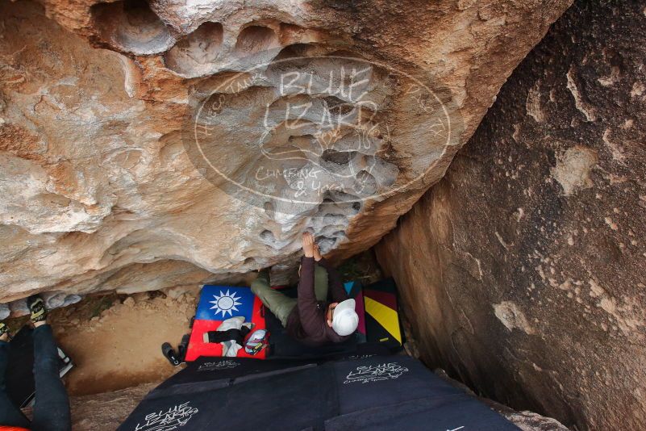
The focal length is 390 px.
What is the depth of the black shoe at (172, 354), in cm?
296.9
